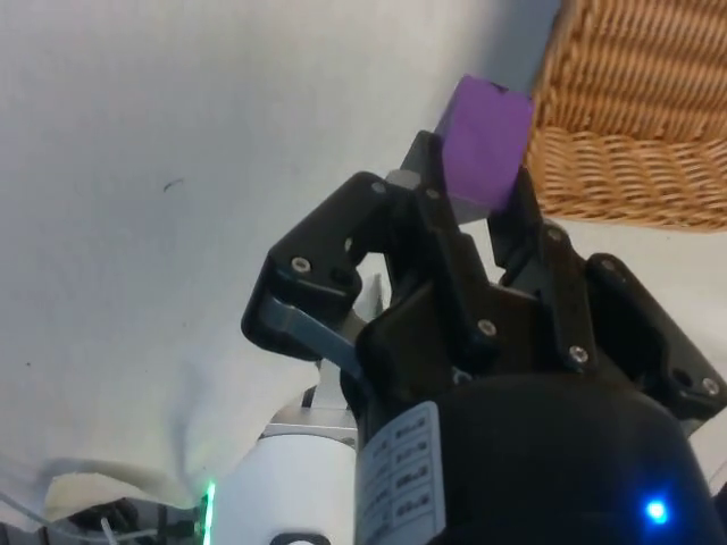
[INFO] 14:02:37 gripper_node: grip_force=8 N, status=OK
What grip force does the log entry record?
8 N

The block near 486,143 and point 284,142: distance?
Approximately 234 millimeters.

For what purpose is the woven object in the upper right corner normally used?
It is a basket, which is normally used for holding or carrying items.

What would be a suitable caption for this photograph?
A black robotic gripper holds a purple block beside a wicker basket on a white surface.

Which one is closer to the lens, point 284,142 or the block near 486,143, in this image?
The block near 486,143.

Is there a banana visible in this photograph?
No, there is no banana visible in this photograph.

